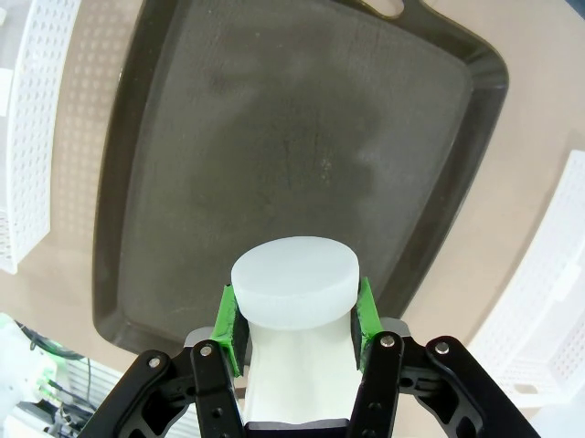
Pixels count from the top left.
Query: nearer the camera? the spot at (303, 275) or the spot at (296, 208)
Result: The spot at (303, 275) is closer to the camera.
Query: Which one is closer up, the spot at (226, 333) or the spot at (410, 135)?
Result: The spot at (226, 333) is the nearer one.
Query: If I'm looking through this camera, how far away is the spot at (230, 76)? (in meters) No need to be exact.
Result: Its depth is about 0.23 m.
Query: Give me the depth of the spot at (458, 15). (in meters) No need to be exact.
Result: The depth is 0.21 m.
Query: What is the distance between the camera and the spot at (130, 162)? (in meters) No need to be exact.
Result: Around 0.25 m.
Query: How far apart, point to point, are the spot at (226, 333) and the spot at (458, 15)? (in meters) No need to be exact.
Result: They're about 0.28 m apart.
